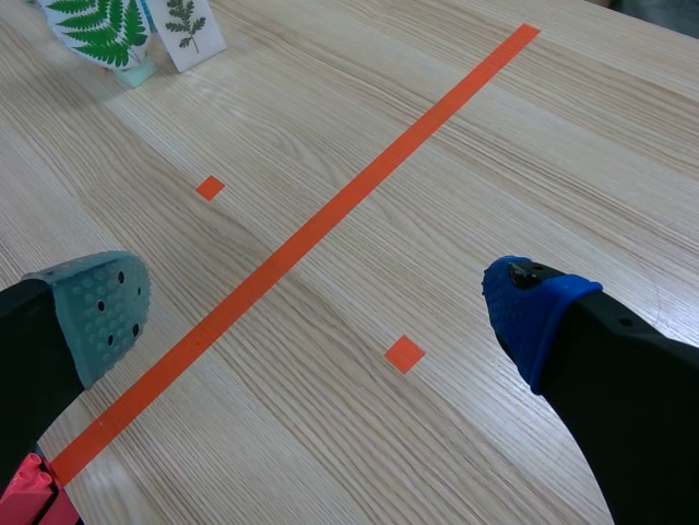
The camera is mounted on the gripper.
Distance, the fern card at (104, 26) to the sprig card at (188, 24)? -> That's roughly 7.5 cm.
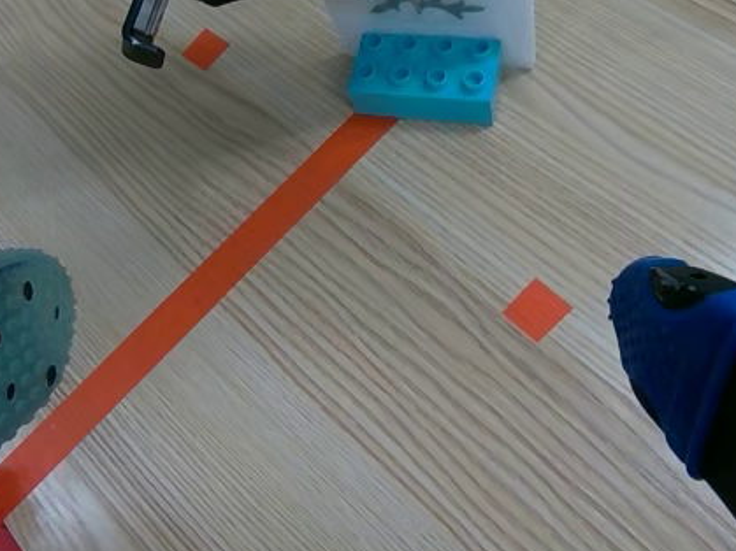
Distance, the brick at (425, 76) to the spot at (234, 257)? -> That's roughly 11.8 cm.
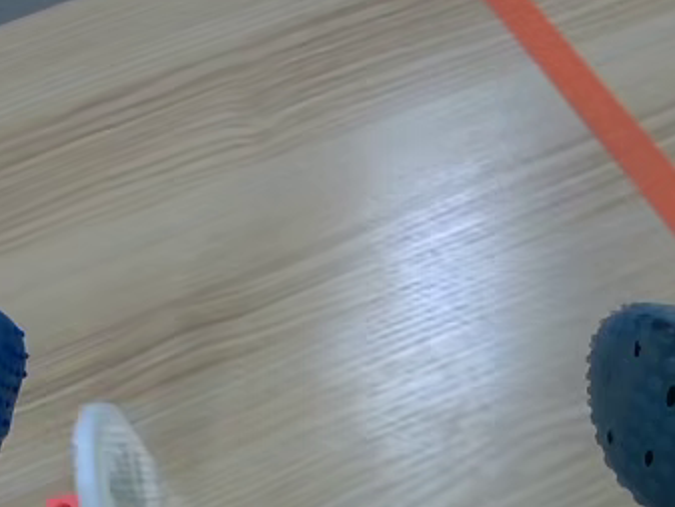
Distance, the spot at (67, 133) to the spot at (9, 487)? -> That's roughly 17.4 cm.
